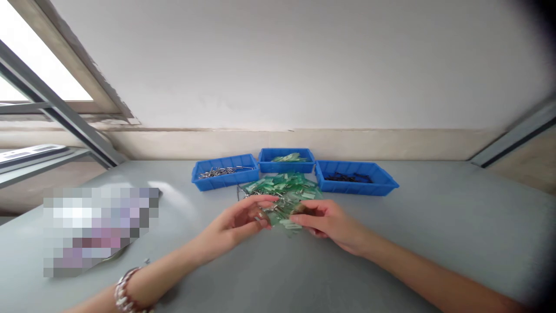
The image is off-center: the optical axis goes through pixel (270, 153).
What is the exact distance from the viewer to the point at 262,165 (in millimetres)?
355

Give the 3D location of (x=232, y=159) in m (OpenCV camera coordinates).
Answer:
(-0.107, 0.021, 0.372)

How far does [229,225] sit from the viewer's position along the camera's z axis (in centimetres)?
16.9

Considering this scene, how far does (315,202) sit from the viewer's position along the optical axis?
20.3cm

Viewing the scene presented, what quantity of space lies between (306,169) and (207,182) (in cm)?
24.0

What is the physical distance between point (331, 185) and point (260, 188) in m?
0.15

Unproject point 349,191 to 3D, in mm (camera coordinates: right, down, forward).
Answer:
(171, 108, 289)

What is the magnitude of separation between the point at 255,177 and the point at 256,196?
0.13 m

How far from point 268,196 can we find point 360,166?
0.28 metres

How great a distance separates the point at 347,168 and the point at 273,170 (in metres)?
0.19

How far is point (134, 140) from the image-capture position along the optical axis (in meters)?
0.42

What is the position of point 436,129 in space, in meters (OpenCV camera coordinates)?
(0.484, -0.090, 0.390)

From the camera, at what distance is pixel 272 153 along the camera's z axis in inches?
16.65

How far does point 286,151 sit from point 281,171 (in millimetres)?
91

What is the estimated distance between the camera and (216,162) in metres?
0.36

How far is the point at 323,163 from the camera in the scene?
13.62 inches

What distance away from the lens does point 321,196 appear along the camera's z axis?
0.28 meters

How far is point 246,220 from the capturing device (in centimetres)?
21.1
